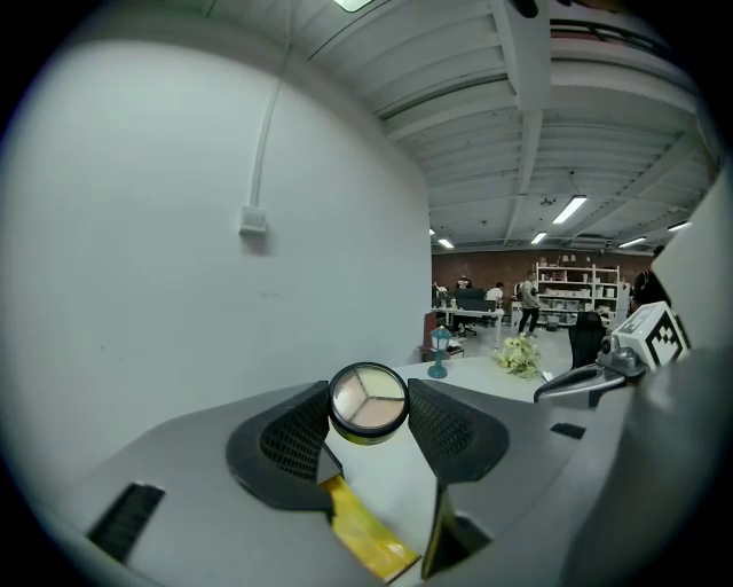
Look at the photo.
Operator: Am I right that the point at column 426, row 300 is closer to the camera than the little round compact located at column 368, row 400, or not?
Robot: No.
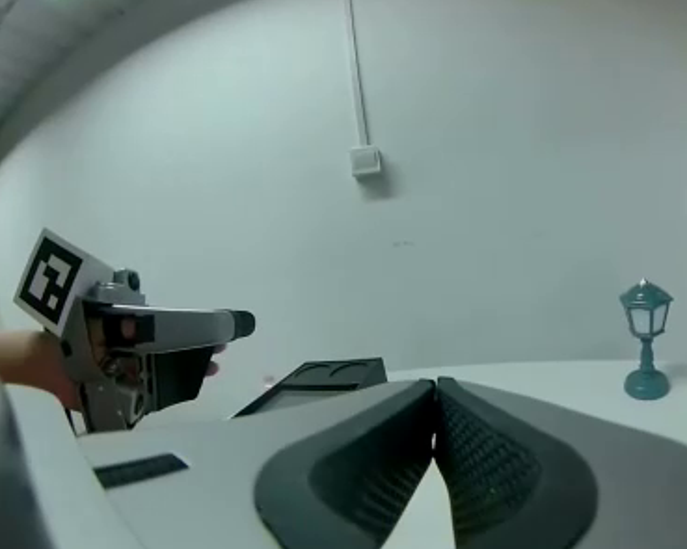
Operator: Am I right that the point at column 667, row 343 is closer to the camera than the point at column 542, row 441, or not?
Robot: No.
